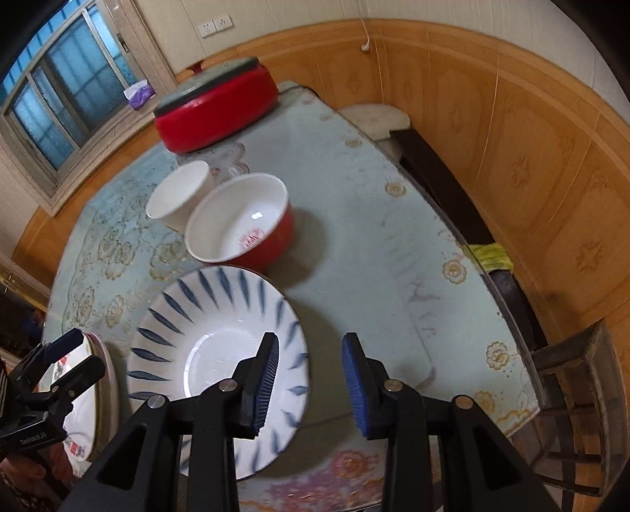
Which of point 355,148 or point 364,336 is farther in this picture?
point 355,148

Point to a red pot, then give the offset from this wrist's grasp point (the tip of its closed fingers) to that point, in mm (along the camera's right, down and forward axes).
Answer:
[217,110], offset (-190, -371, 255)

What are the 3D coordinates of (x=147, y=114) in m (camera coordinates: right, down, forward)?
(-0.920, -0.908, 0.907)

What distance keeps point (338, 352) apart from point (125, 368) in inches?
11.06

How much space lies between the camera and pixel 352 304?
0.216 metres

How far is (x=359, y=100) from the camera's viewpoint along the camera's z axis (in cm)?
123.9

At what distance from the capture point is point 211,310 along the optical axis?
0.211 m

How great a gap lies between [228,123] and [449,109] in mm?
962

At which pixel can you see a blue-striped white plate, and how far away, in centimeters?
(221, 343), 20.8 centimeters

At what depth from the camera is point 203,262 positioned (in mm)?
207

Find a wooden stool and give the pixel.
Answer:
[579, 386]

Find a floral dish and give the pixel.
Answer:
(89, 398)

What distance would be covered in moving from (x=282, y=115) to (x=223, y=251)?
14.85 inches

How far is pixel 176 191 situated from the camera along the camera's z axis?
322 millimetres

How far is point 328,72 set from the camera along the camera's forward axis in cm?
104.5

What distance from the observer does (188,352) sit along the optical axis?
0.210 meters

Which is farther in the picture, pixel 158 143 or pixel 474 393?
pixel 158 143

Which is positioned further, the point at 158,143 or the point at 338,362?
the point at 158,143

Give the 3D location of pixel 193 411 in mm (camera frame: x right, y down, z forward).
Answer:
(-39, 46, 66)

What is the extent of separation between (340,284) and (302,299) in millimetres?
38

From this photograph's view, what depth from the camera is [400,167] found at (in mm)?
287

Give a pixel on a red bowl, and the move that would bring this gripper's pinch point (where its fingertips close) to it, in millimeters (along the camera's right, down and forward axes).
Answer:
(244, 225), offset (-79, -96, 149)

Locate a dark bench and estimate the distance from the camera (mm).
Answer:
[445,185], 668 mm
